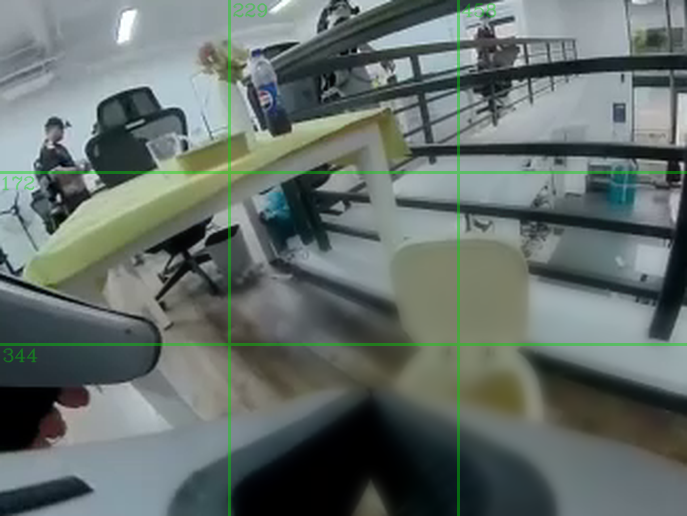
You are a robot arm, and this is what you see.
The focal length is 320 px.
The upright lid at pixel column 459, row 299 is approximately 17.8 centimetres in width.
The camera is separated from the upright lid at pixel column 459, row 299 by 43.2 centimetres.
